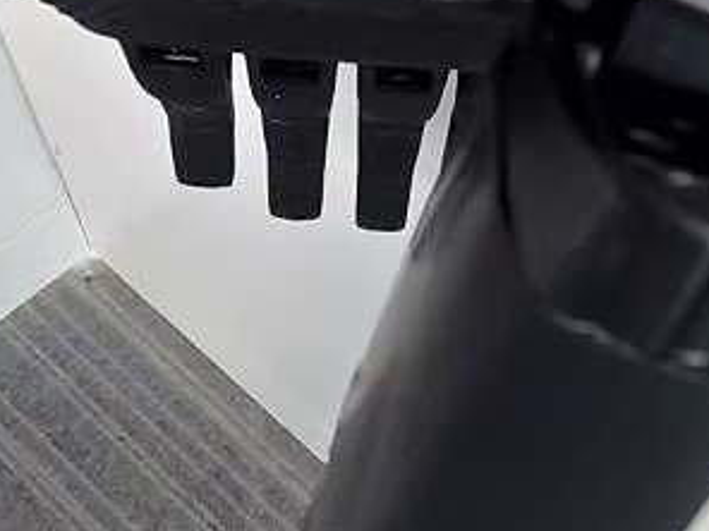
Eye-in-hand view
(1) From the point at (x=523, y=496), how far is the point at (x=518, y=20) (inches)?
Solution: 1.7 in
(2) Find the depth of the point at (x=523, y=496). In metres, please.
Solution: 0.067 m
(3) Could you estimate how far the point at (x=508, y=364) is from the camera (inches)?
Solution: 2.4 in
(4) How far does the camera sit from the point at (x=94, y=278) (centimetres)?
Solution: 72.2 cm
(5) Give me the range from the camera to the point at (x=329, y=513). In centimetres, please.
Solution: 8.6 cm
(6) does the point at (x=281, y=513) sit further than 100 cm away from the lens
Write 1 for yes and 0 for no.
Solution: 0
